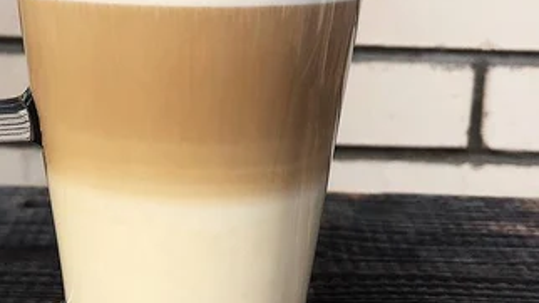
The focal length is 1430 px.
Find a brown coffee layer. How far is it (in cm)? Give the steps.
Position in the image: (188, 92)
Edges: (34, 86), (338, 96)
Size in the image = √((338 - 34)² + (96 - 86)²) = 304 px
Real size ≈ 5.8 cm
Distance = focal length × real size / size in the image = 1430 × 5.8 / 304 = 27.3 cm
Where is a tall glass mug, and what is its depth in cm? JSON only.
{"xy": [169, 124], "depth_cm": 27.1}
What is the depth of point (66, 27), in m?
0.28
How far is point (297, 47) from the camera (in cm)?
27.3
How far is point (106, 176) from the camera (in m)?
0.28
